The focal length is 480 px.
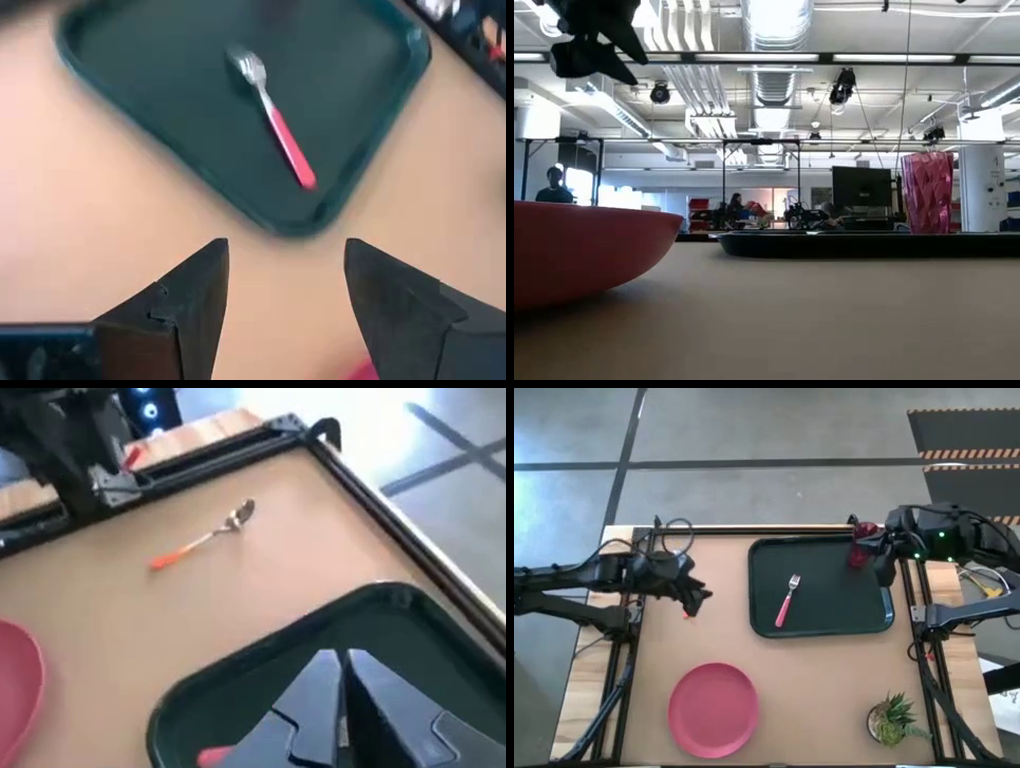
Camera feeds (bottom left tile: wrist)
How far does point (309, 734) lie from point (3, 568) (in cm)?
82.7

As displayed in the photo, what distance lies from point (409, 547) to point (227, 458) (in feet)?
1.272

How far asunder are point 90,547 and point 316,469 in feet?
1.291

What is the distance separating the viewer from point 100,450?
0.443 meters

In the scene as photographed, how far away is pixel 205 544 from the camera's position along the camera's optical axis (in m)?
0.746

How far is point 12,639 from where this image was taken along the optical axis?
0.638 m

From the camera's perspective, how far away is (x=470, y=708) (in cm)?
47.4

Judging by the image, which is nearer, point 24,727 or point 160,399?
point 24,727

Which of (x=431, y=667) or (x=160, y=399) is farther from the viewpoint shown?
(x=160, y=399)

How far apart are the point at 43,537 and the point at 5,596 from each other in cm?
11.6

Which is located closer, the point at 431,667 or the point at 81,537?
the point at 431,667

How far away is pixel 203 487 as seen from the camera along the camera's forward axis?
0.853m

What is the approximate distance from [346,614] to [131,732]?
0.284 m

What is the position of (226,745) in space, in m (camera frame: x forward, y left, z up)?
(0.502, 0.028, -0.175)

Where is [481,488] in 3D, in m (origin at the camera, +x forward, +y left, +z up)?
(2.071, -1.027, 0.401)

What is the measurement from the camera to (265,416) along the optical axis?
960 mm

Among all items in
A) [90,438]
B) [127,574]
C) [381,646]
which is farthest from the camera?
[127,574]

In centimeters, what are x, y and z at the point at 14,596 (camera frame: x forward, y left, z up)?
(74.2, 34.7, -2.8)

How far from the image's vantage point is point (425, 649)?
0.532 m

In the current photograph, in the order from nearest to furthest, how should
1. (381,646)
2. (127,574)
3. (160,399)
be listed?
(381,646), (127,574), (160,399)

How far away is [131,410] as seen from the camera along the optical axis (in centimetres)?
239.4

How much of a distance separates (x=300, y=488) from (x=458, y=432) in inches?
78.92

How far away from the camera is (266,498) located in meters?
0.802
